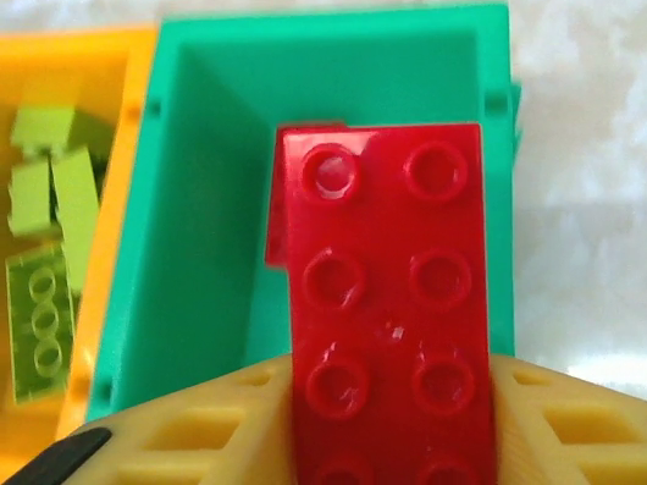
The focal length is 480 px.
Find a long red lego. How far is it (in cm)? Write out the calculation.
Position in the image: (385, 266)
Endpoints: (291, 310), (486, 301)
Size in pixels = √((486 - 291)² + (310 - 301)²) = 195 px
Physical size ≈ 3.1 cm
Distance from the camera = focal length × physical size / size in pixels = 480 × 3.1 / 195 = 7.6 cm
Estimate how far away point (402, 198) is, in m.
0.076
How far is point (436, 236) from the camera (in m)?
0.076
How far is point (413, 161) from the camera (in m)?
0.074
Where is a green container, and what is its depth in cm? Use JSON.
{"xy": [197, 205], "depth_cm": 17.5}
